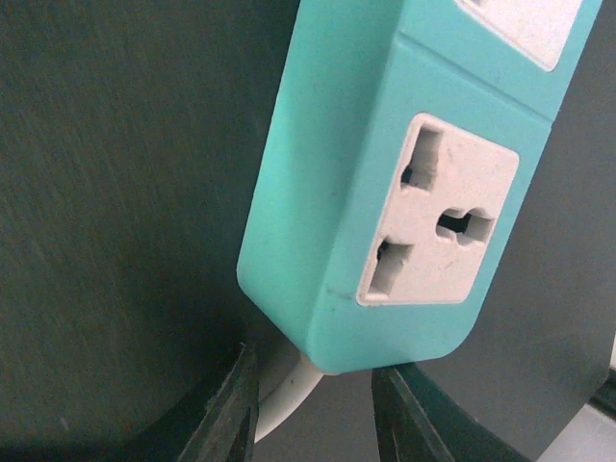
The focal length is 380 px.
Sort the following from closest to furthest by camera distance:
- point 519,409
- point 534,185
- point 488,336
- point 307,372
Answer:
point 307,372 → point 534,185 → point 488,336 → point 519,409

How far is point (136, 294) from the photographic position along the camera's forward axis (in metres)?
0.075

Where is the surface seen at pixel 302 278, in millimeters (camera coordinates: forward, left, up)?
(66, 0, -8)

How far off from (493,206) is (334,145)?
3.8cm

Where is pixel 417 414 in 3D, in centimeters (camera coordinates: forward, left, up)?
(6.2, -1.9, -3.0)

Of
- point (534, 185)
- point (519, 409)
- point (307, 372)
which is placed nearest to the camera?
point (307, 372)

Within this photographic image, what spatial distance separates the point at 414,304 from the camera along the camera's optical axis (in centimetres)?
7.4

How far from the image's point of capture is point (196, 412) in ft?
0.198

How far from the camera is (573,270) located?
0.184 meters

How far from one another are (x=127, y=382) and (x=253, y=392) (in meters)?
0.027

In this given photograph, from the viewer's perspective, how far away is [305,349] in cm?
6.6

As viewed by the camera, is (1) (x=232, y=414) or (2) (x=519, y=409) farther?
(2) (x=519, y=409)

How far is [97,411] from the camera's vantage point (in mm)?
78

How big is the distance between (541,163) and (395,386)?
0.110m

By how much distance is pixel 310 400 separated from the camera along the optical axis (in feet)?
0.373

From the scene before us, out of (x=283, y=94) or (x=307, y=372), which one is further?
(x=307, y=372)

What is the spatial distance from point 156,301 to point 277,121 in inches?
1.75

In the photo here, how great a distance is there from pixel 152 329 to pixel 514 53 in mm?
89

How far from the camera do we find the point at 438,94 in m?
0.061

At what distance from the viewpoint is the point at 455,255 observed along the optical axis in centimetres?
7.6

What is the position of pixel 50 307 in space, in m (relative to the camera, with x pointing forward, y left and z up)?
(0.066, 0.045, -0.013)

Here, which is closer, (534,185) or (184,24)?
(184,24)
